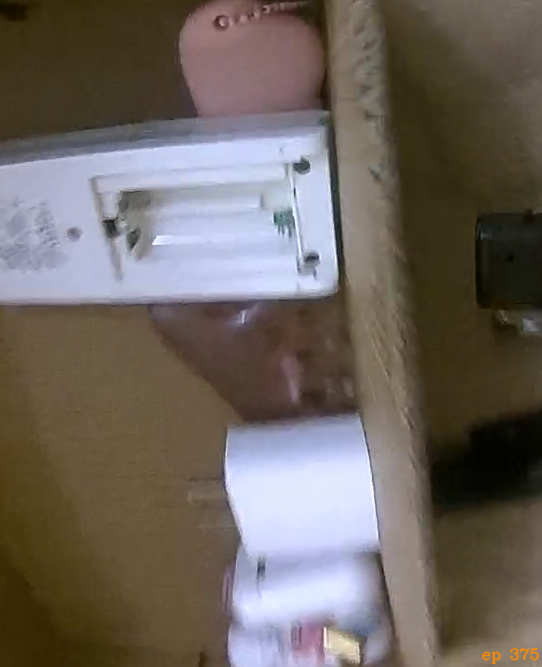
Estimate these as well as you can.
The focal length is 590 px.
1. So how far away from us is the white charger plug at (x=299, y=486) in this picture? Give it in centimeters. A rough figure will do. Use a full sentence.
In camera coordinates, the white charger plug at (x=299, y=486) has a depth of 16 cm.
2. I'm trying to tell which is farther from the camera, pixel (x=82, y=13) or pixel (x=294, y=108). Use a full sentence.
When pixel (x=82, y=13) and pixel (x=294, y=108) are compared by camera distance, the farther is pixel (x=82, y=13).
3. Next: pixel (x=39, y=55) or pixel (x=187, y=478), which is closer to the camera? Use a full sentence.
Out of pixel (x=39, y=55) and pixel (x=187, y=478), closest to the camera is pixel (x=39, y=55).
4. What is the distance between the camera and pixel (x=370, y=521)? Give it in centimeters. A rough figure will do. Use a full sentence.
Looking through the camera, pixel (x=370, y=521) is about 16 cm away.
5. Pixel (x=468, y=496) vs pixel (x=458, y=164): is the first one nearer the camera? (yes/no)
No
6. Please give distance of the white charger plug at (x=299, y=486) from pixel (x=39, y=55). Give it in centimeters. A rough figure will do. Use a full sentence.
The distance from the white charger plug at (x=299, y=486) to pixel (x=39, y=55) is 15 cm.
